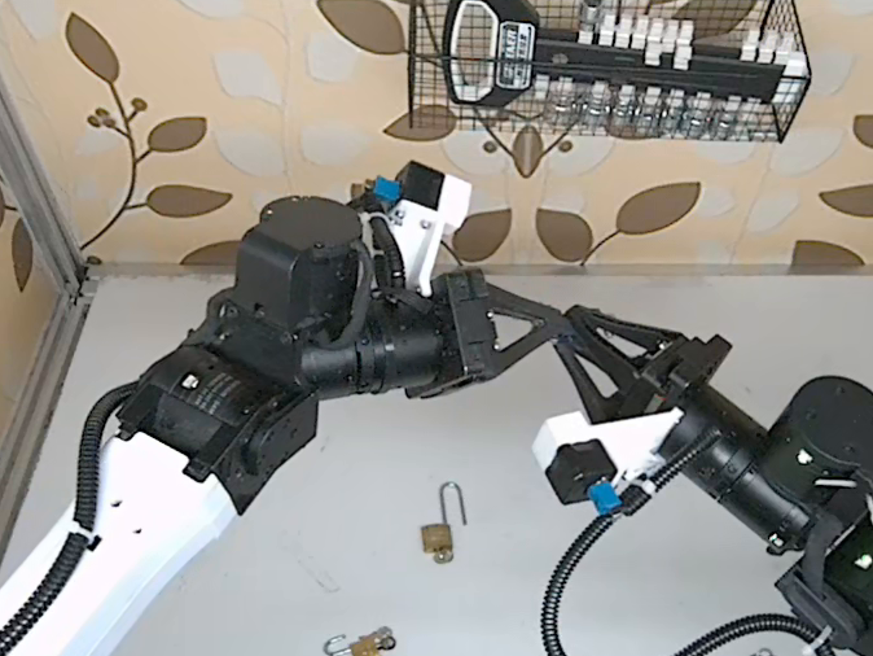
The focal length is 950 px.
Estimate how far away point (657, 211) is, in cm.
120.1
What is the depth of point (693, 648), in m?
0.55
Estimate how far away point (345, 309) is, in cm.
53.4
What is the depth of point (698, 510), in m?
0.62
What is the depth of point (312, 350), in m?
0.55
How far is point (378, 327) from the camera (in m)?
0.57
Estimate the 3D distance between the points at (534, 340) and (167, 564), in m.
0.28
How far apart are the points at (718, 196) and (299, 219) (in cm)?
79.9
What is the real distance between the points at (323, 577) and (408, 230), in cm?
47.1
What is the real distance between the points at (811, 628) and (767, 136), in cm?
52.0
